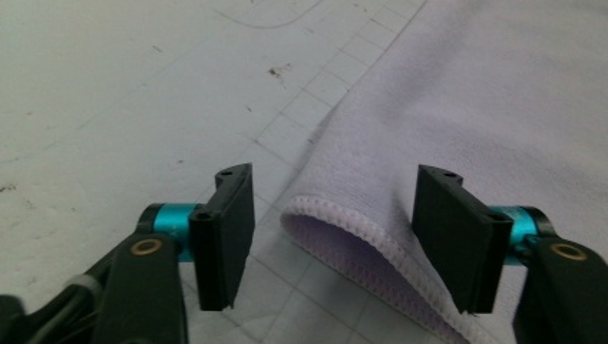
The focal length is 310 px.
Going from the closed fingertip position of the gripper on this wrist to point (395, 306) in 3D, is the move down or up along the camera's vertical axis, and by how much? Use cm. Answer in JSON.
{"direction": "down", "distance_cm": 4.0}

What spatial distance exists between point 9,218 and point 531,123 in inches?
8.92

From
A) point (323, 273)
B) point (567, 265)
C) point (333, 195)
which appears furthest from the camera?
point (323, 273)

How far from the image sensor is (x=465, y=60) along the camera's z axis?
0.582ft

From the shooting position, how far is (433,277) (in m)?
0.09

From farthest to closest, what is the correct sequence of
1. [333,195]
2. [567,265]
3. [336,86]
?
[336,86] > [333,195] > [567,265]

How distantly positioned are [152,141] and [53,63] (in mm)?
61

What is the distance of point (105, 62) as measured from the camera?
0.462 ft

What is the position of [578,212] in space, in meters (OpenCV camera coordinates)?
(0.115, 0.017, 0.130)

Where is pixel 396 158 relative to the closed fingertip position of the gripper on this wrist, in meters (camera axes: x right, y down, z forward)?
(0.025, -0.012, 0.003)

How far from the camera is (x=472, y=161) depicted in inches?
5.14

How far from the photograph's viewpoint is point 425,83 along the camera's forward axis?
160 mm

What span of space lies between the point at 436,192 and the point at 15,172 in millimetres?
142

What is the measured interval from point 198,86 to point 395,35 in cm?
11.9

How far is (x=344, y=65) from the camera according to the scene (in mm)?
165

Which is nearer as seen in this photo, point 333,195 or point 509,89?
point 333,195

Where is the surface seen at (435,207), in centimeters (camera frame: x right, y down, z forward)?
(3.6, 1.0, 8.5)

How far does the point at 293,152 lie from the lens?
0.13 metres

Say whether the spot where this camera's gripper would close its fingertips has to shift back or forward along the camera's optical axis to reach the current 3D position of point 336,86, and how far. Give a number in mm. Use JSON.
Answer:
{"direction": "forward", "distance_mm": 43}

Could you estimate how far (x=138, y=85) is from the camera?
0.450 ft

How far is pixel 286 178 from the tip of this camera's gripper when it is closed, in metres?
0.02

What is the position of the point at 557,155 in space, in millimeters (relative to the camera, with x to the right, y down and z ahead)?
(120, -8, 147)

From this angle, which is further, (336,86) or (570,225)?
(336,86)

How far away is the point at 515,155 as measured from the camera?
138mm

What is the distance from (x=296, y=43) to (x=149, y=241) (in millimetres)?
136

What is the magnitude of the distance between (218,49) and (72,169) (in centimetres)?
8.6

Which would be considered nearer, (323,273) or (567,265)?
(567,265)
